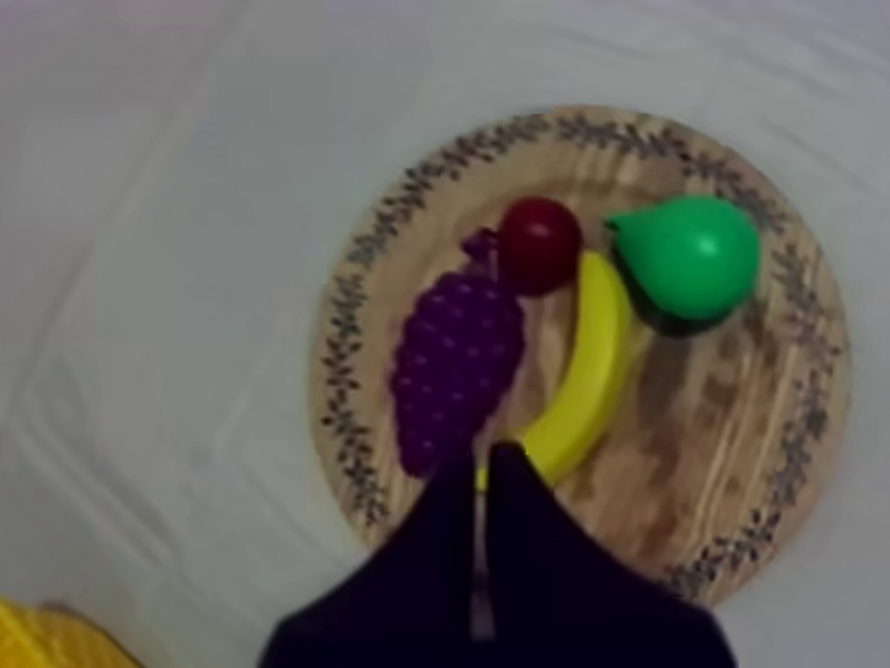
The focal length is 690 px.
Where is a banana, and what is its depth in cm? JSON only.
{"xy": [558, 439], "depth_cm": 36.4}
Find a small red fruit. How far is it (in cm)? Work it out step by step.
Position in the image: (540, 228)
Edges: (540, 198), (540, 294)
Apparent size = 294 - 198 = 96 px
Actual size ≈ 5.7 cm
Depth = focal length * actual size / apparent size = 690 * 5.7 / 96 = 41.0 cm
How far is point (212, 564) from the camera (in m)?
0.43
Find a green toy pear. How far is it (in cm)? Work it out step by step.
Position in the image: (686, 242)
Edges: (674, 199), (707, 319)
Apparent size = sqrt((707 - 674)^2 + (319 - 199)^2) = 124 px
Actual size ≈ 6.7 cm
Depth = focal length * actual size / apparent size = 690 * 6.7 / 124 = 37.3 cm
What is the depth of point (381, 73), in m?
0.48
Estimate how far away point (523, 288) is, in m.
0.40
